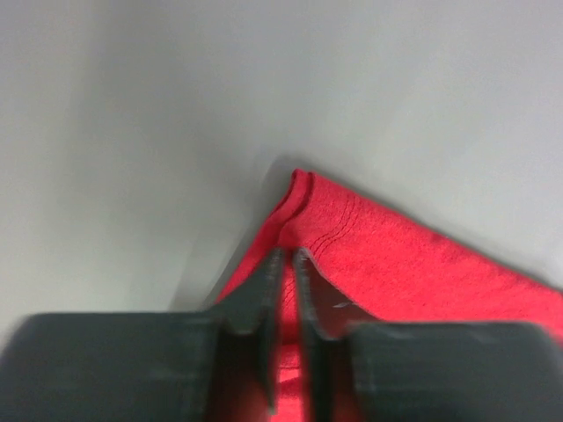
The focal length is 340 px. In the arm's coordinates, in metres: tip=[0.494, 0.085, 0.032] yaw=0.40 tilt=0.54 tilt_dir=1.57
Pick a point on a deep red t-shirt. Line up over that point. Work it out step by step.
Deep red t-shirt: at (396, 263)
Spot straight below the gripper: (283, 245)
Offset right in the image ≈ 0.054 m
Offset up in the image ≈ -0.012 m
Image right, in the arm's axes = (cos(yaw), sin(yaw)) = (cos(0.40), sin(0.40)) = (0.921, 0.389)
Image up, in the arm's axes = (-sin(yaw), cos(yaw)) = (-0.389, 0.921)
Move = offset right · image right + offset up · image up = 0.054 · (0.921, 0.389) + (-0.012) · (-0.389, 0.921) = (0.054, 0.010) m
Goal = tip + move = (0.494, 0.085) + (0.054, 0.010) = (0.548, 0.095) m
Distance to move = √(0.054² + 0.010²) = 0.055 m
Lined up before the move (within 0.02 m)? 0.055 ≥ 0.02, so no
